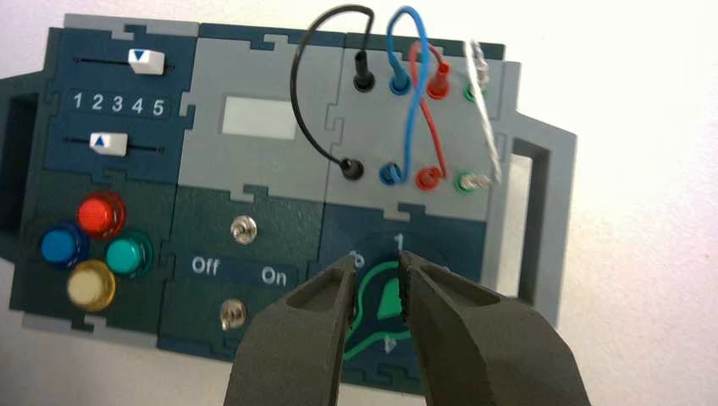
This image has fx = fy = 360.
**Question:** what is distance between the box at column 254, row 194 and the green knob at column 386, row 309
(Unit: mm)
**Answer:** 109

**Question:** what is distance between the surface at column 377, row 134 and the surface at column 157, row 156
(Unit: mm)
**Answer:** 146

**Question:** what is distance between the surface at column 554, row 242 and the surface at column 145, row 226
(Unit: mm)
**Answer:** 257

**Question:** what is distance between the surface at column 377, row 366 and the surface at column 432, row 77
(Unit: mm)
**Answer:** 180

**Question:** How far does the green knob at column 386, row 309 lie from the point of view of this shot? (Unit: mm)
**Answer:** 199

